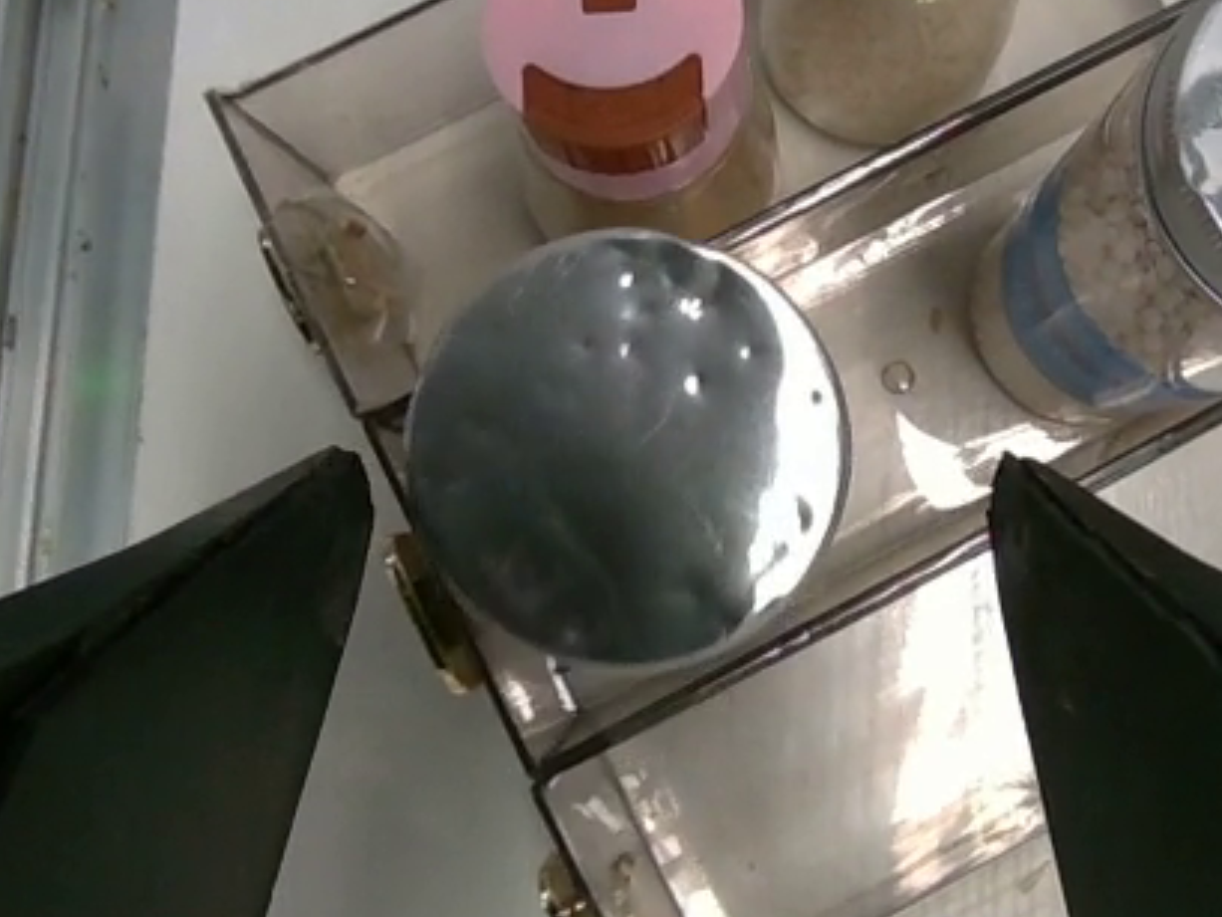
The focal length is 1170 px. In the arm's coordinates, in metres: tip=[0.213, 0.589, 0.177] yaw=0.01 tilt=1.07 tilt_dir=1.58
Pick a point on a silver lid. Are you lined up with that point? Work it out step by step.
Silver lid: at (628, 440)
Where the gripper would land if lowered straight down: (677, 482)
Gap right in the image ≈ -0.006 m
Gap up in the image ≈ 0.005 m
Image right, in the arm's axes = (cos(yaw), sin(yaw)) = (cos(0.01), sin(0.01)) = (1.000, 0.010)
Image up, in the arm's axes = (-sin(yaw), cos(yaw)) = (-0.010, 1.000)
Move = gap right × image right + gap up × image up = -0.006 × (1.000, 0.010) + 0.005 × (-0.010, 1.000) = (-0.006, 0.005) m
Goal = tip + move = (0.213, 0.589) + (-0.006, 0.005) = (0.207, 0.594) m
Distance to move = √((-0.006)² + 0.005²) = 0.008 m
Lined up (within 0.02 m)? 0.008 < 0.02, so yes
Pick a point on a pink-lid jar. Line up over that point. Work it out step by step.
Pink-lid jar: at (616, 7)
Where the gripper would land if lowered straight down: (677, 482)
Gap right in the image ≈ -0.013 m
Gap up in the image ≈ 0.084 m
Image right, in the arm's axes = (cos(yaw), sin(yaw)) = (cos(0.01), sin(0.01)) = (1.000, 0.010)
Image up, in the arm's axes = (-sin(yaw), cos(yaw)) = (-0.010, 1.000)
Move = gap right × image right + gap up × image up = -0.013 × (1.000, 0.010) + 0.084 × (-0.010, 1.000) = (-0.014, 0.084) m
Goal = tip + move = (0.213, 0.589) + (-0.014, 0.084) = (0.199, 0.673) m
Distance to move = √((-0.014)² + 0.084²) = 0.085 m
Lined up before moving (within 0.02 m)? 0.085 ≥ 0.02, so no
